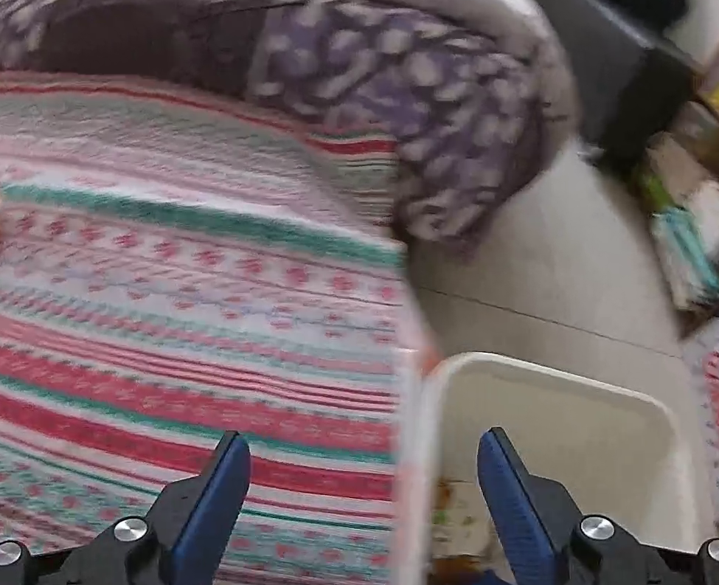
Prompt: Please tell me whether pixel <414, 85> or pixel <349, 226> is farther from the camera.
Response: Pixel <414, 85>.

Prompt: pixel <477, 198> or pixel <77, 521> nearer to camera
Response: pixel <77, 521>

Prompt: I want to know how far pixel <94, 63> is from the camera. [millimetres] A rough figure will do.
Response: I'd say 377 mm.

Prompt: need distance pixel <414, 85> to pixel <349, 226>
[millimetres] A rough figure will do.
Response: I'd say 166 mm.

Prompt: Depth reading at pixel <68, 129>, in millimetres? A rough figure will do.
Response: Approximately 322 mm.

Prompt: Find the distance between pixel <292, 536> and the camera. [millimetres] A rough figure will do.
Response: The camera is 191 mm from pixel <292, 536>.

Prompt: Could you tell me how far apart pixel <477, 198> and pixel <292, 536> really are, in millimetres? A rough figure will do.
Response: Approximately 367 mm.

